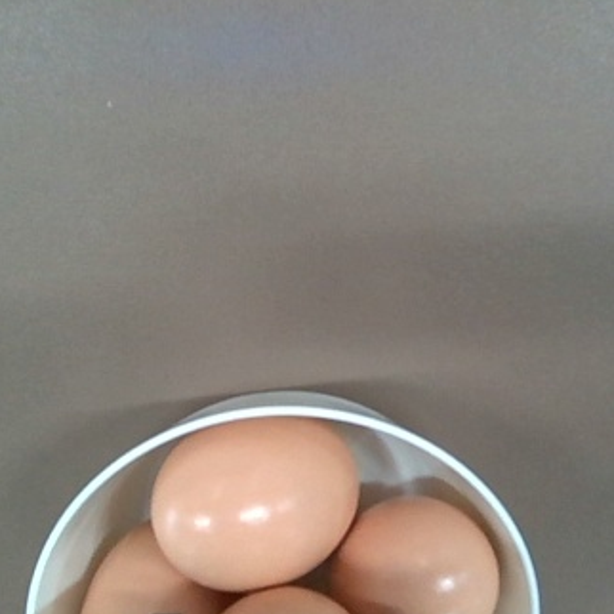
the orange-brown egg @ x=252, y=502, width It's about 4.5 centimetres across.
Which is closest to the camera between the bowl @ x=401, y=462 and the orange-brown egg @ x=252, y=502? The orange-brown egg is closest.
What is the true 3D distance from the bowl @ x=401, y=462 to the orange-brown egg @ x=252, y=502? Approximately 4.8 centimetres.
